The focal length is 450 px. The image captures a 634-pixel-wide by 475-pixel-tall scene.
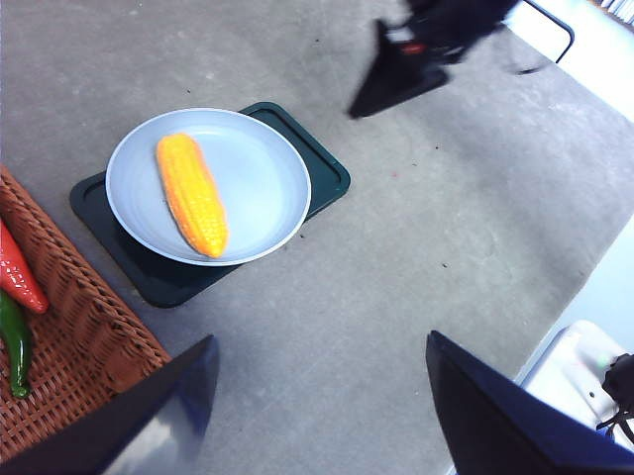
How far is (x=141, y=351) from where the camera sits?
1.082 ft

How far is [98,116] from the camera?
513mm

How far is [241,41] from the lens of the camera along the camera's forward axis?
0.65 m

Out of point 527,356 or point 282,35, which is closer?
point 527,356

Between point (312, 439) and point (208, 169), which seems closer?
point (312, 439)

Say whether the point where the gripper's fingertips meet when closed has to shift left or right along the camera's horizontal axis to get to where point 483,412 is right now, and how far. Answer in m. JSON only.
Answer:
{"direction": "right", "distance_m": 0.029}

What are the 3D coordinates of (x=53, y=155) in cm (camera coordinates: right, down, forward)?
(-28.2, -8.6, 47.2)

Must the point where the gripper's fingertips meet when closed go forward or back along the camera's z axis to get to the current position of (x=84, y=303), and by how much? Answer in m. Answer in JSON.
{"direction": "forward", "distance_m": 0.226}

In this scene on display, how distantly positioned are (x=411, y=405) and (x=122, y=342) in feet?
0.85

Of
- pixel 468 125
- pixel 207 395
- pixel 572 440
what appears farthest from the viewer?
pixel 468 125

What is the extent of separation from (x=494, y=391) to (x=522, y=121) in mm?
719

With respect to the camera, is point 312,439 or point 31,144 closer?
point 312,439

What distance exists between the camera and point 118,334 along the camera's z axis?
13.28 inches

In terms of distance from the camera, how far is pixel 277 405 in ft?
1.29

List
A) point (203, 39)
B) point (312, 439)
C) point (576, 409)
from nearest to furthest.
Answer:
point (312, 439)
point (576, 409)
point (203, 39)

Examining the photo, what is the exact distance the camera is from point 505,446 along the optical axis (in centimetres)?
7.9

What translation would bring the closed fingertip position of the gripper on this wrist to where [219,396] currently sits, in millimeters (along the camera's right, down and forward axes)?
(-91, 106, 262)

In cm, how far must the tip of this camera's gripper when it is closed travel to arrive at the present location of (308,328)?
32.1

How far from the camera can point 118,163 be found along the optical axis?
45.1 centimetres

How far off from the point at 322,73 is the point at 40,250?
0.44 meters

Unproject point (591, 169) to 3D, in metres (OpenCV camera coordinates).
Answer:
(0.409, -0.105, 0.691)

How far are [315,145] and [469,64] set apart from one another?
0.37m

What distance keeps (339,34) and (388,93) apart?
0.39m

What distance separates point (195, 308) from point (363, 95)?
248 mm

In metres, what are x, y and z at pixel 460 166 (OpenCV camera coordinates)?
(0.187, -0.098, 0.620)

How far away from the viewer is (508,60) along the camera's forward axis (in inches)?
31.60

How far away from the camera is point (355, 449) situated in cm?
39.1
